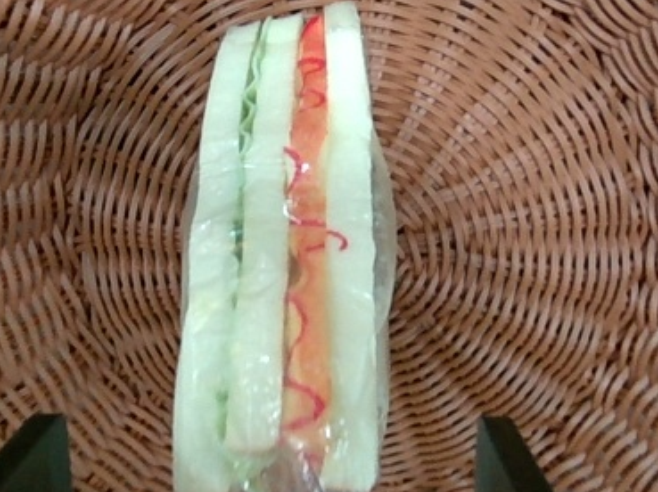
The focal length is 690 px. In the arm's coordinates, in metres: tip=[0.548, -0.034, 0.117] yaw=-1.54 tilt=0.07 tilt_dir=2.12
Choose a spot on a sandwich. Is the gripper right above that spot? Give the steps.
Sandwich: at (284, 303)
Spot straight below the gripper: (278, 426)
Error right in the picture ≈ 0.001 m
Error up in the picture ≈ 0.026 m
Picture right, in the arm's axes = (cos(yaw), sin(yaw)) = (cos(-1.54), sin(-1.54)) = (0.031, -1.000)
Picture up, in the arm's axes = (-sin(yaw), cos(yaw)) = (1.000, 0.031)
Move = error right × picture right + error up × picture up = 0.001 × (0.031, -1.000) + 0.026 × (1.000, 0.031) = (0.026, 0.000) m
Target = tip + move = (0.548, -0.034) + (0.026, 0.000) = (0.574, -0.034) m
Distance to move = √(0.026² + 0.000²) = 0.026 m
Lined up (within 0.02 m)? 0.026 ≥ 0.02, so no
